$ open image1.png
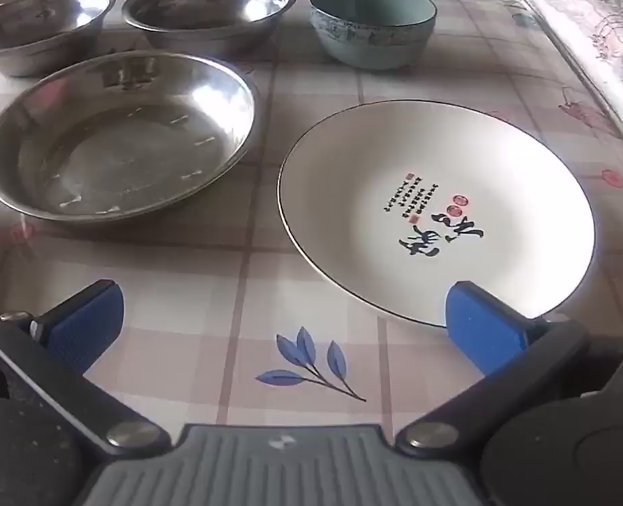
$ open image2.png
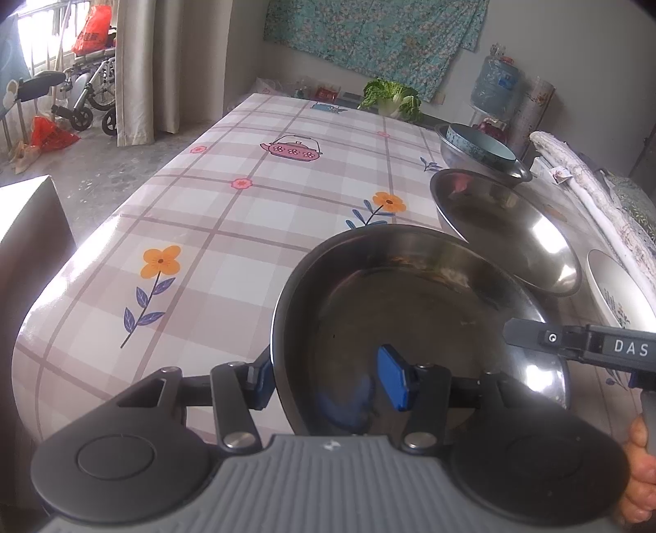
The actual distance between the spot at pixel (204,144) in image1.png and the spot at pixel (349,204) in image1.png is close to 5 in.
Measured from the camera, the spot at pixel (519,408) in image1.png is 3 in away.
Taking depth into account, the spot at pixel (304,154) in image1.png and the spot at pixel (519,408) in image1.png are 11 in apart.
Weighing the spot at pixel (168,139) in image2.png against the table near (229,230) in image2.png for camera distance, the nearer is the table near (229,230) in image2.png.
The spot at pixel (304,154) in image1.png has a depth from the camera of 13 in.
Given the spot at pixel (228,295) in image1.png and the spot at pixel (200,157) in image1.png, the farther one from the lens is the spot at pixel (200,157) in image1.png.
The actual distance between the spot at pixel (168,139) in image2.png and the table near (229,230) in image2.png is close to 58 in.
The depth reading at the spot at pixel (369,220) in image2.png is 11 in.
